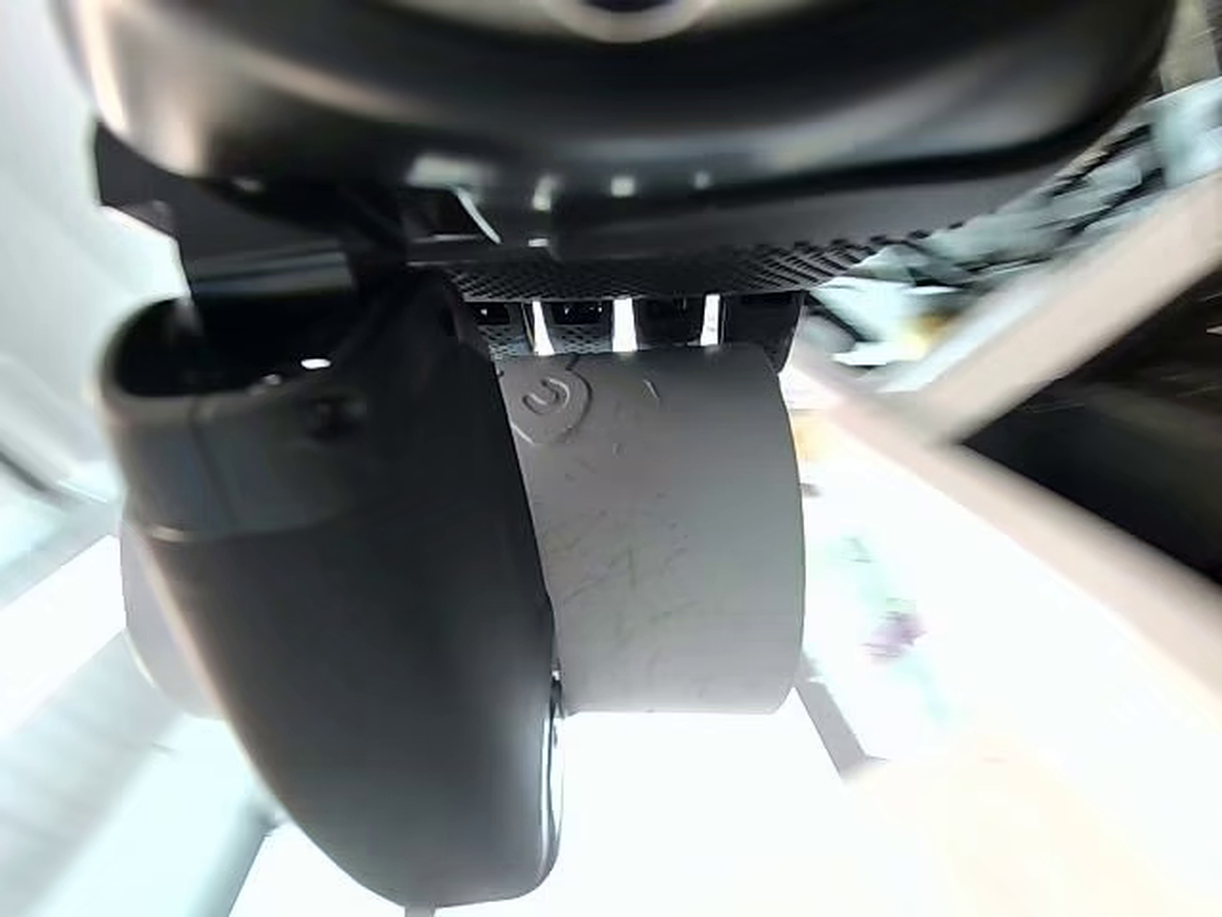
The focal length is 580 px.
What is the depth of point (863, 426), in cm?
52.6
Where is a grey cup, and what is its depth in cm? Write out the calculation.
Pixel: (659, 554)
Opposite edges: (643, 354), (667, 712)
Apparent size = sqrt((667 - 643)**2 + (712 - 354)**2) = 359 px
Real size ~ 5.8 cm
Depth = focal length * real size / apparent size = 580 * 5.8 / 359 = 9.4 cm
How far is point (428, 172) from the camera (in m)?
0.05
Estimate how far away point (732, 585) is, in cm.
8.8
